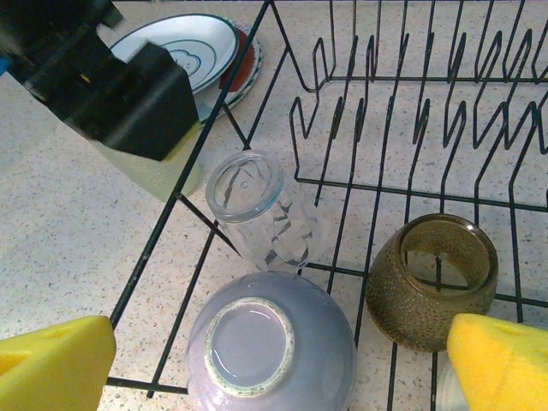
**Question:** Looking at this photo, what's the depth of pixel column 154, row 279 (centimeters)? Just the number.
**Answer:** 31.5

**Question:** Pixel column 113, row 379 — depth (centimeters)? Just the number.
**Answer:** 17.6

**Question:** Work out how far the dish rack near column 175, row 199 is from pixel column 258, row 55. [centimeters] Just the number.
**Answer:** 30.0

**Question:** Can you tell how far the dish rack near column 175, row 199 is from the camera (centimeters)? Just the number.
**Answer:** 21.3

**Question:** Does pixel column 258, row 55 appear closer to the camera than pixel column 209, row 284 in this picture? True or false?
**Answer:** False.

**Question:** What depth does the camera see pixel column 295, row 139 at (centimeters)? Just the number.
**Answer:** 37.2

